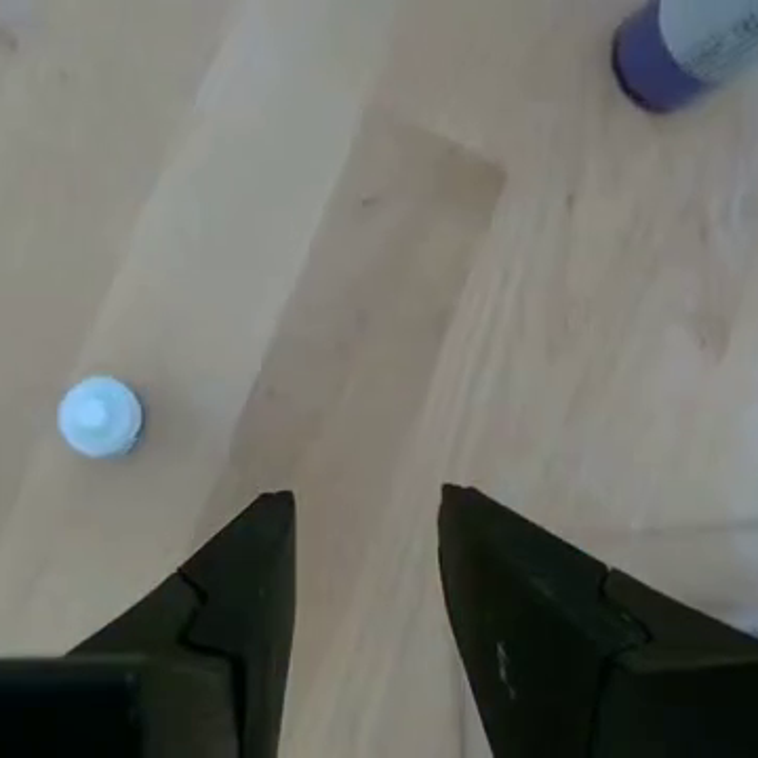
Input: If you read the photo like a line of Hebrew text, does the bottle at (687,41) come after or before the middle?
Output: Before.
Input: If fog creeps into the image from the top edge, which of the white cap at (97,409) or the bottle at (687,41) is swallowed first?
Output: The bottle.
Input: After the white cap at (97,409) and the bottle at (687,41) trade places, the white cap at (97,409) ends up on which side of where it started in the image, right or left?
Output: Right.
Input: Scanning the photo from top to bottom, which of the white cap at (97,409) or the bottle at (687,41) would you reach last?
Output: The white cap.
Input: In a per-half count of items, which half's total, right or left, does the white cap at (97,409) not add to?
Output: Right.
